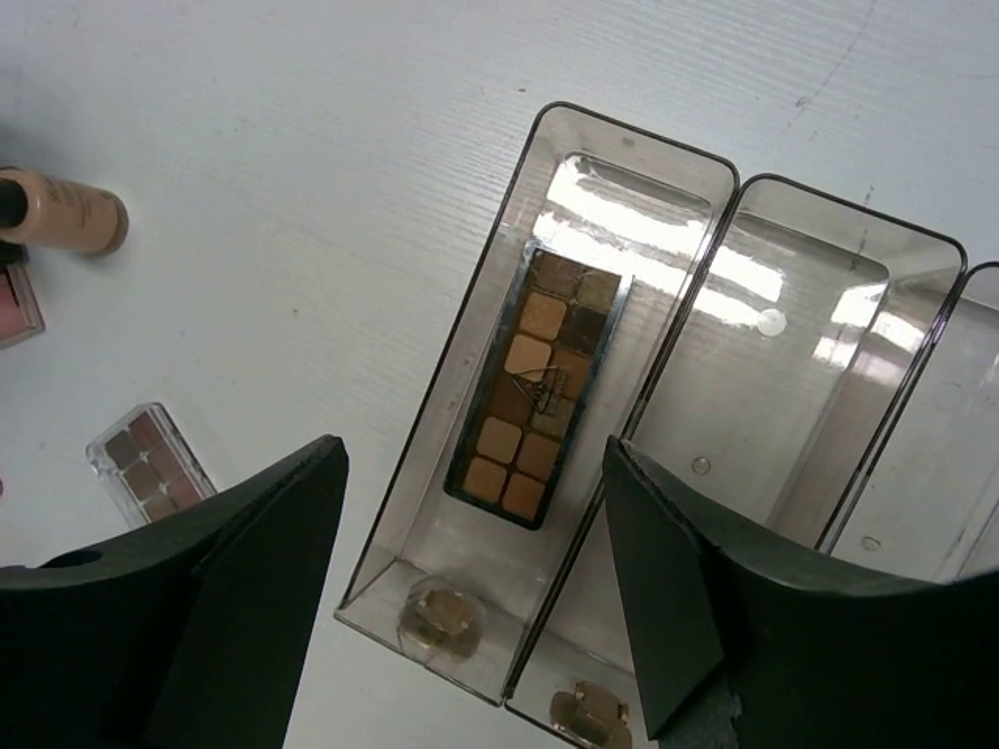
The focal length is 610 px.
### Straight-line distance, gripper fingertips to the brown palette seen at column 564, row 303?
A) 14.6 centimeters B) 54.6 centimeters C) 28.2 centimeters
A)

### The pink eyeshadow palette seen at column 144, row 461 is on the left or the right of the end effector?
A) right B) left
B)

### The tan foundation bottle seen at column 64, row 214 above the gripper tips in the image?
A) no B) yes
B)

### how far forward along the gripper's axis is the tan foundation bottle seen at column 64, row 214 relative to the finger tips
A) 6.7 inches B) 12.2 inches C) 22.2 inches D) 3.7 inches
A)

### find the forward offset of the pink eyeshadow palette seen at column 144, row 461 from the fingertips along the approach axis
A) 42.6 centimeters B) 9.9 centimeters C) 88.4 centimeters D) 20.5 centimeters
B)

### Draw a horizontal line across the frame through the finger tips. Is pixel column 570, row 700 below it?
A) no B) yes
B)

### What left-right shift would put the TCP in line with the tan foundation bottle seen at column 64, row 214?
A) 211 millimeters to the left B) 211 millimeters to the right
A)

